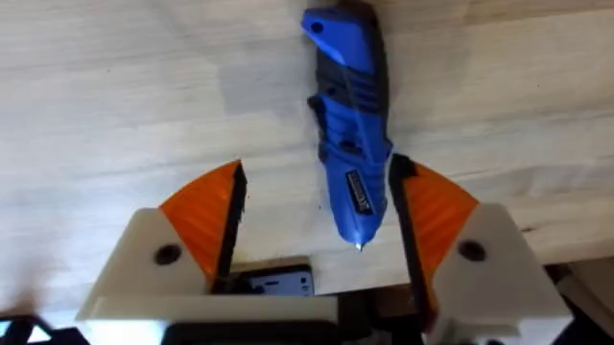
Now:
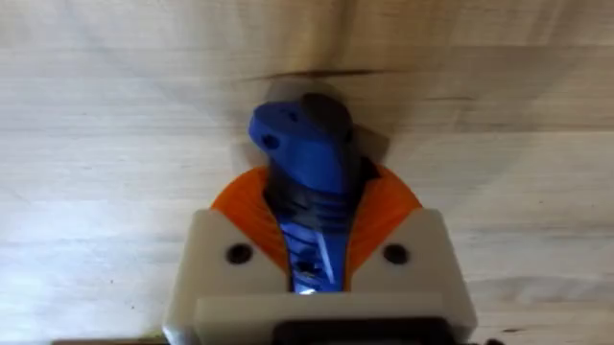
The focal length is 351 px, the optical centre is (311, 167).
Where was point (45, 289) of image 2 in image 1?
hidden
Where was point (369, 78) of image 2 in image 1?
out of view
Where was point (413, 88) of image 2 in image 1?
out of view
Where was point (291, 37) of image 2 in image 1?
out of view
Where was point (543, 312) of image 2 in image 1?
[552, 205]
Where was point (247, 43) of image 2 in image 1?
out of view
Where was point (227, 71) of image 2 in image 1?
out of view
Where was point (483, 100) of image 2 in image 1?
out of view
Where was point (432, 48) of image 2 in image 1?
out of view
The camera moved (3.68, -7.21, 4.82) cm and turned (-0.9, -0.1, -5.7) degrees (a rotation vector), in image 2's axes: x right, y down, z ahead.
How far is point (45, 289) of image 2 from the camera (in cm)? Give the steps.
Same point in image 1: hidden, so can't triangulate
Depth ≈ 26.3 cm
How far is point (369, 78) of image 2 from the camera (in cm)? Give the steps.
Same point in image 1: out of view, so can't triangulate
Depth ≈ 16.8 cm
